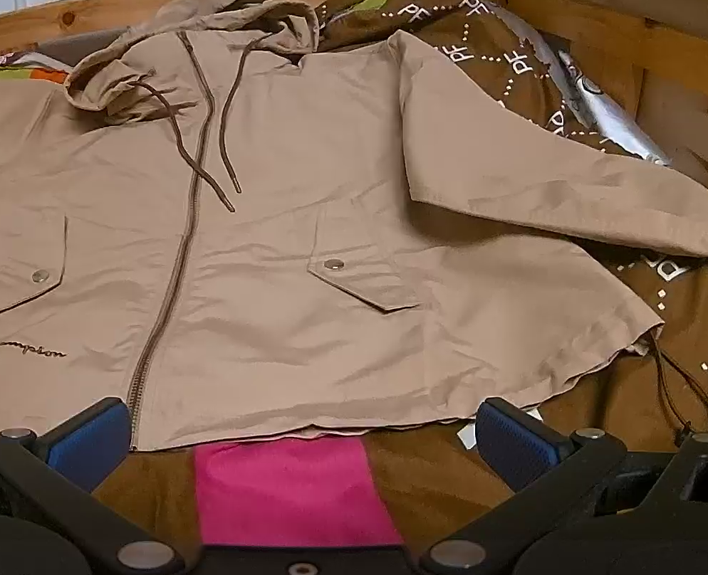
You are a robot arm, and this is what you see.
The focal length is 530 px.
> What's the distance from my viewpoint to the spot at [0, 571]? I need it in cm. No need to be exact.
4
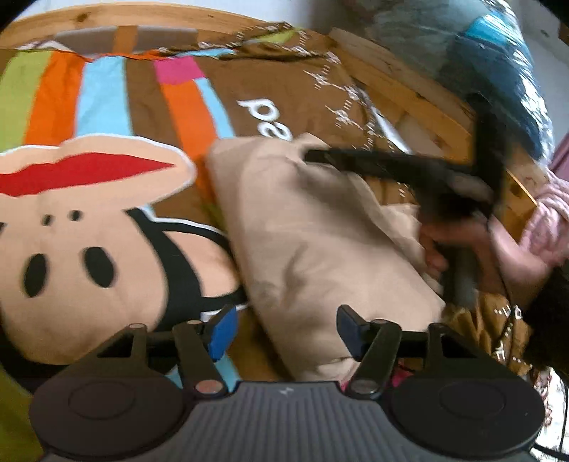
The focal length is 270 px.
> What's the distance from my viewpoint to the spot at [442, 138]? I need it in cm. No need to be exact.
50
